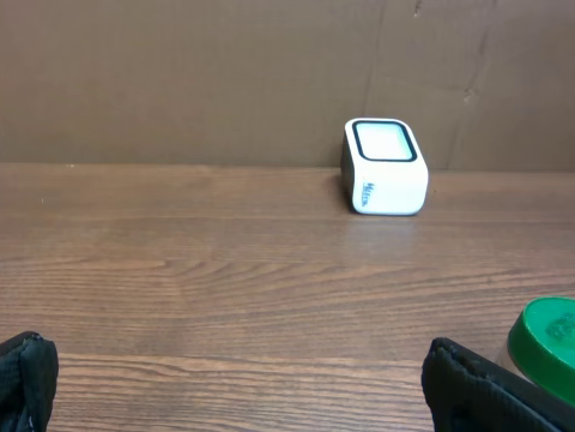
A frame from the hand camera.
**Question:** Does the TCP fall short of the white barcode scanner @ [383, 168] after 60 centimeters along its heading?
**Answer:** nope

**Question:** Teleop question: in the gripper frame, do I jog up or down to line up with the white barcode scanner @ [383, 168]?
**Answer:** To aim directly at the white barcode scanner @ [383, 168], the end effector must shift, in its own frame, down.

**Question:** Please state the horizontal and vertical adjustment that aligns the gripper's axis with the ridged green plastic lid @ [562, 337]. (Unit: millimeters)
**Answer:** To center the ridged green plastic lid @ [562, 337] on the tool axis, the gripper moves 182 millimeters to the right and 82 millimeters down.

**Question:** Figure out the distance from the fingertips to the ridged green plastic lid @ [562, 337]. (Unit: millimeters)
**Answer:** The ridged green plastic lid @ [562, 337] is 220 millimeters away.

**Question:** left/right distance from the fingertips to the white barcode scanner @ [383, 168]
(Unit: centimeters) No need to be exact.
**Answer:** From here, 18 centimeters to the right.

